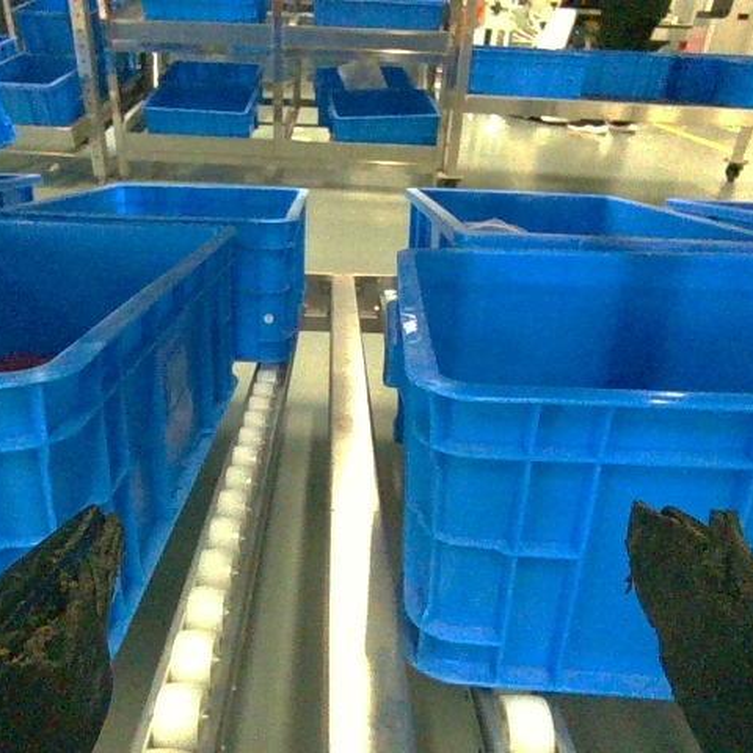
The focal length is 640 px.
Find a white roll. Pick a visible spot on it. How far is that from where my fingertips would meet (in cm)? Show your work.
Where the fingertips would meet: at (386, 534), depth ≈ 10.0 cm
White roll: at (179, 706), depth ≈ 31.8 cm
Ahead = object depth − fingertip depth = 31.8 − 10.0 = 21.8 cm
Right of the fingertips ≈ -8.5 cm
Down from the fingertips ≈ 13.7 cm
Straight-line distance = √(ahead² + right² + down²) = √(21.8² + (-8.5)² + 13.7²) = 27.1 cm
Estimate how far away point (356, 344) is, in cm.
80.9
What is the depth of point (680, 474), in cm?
25.7
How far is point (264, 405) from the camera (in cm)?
64.8
